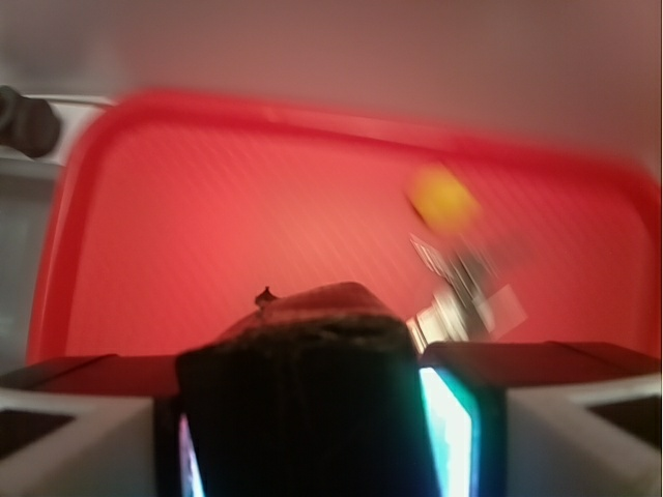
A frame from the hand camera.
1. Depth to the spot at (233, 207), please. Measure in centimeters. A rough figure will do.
The depth is 23 cm.
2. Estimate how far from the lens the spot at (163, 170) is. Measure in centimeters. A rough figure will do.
23 cm from the camera.
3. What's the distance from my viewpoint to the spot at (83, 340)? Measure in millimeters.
Somewhere near 222 mm.
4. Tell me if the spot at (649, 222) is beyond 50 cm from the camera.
No.
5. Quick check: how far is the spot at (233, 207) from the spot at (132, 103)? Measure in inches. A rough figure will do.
Roughly 4 in.
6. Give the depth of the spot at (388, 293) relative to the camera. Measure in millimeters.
It's 223 mm away.
